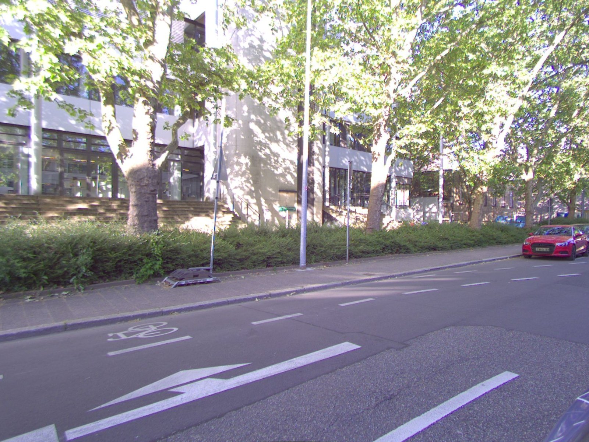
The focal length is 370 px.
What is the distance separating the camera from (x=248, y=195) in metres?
19.1

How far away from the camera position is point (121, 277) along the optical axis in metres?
7.68

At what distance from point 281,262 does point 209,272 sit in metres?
2.65

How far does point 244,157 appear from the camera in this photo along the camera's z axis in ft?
62.5

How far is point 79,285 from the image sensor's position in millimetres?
7067

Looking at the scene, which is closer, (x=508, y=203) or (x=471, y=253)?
(x=471, y=253)

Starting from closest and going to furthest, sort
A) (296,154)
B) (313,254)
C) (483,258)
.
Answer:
(313,254) → (483,258) → (296,154)

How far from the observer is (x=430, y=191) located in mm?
40918

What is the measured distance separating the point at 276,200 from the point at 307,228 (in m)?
9.78

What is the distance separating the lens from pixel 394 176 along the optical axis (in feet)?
94.4

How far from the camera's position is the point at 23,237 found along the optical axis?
23.0 ft

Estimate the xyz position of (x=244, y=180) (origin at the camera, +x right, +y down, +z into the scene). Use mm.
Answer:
(-2623, -2040, 19074)

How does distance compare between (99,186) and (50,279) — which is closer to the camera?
(50,279)

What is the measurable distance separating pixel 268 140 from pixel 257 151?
94 centimetres

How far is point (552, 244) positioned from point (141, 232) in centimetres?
1537

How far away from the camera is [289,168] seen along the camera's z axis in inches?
816

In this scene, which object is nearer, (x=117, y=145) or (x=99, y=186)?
(x=117, y=145)

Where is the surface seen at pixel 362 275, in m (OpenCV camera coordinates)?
(1.83, 1.40, 9.84)

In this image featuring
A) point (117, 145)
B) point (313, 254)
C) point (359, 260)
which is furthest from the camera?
point (359, 260)

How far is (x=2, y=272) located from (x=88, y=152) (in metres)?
14.3

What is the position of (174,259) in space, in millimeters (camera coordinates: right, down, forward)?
(-2760, 845, 8419)

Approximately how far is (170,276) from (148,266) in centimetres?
52

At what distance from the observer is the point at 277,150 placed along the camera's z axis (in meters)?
20.1
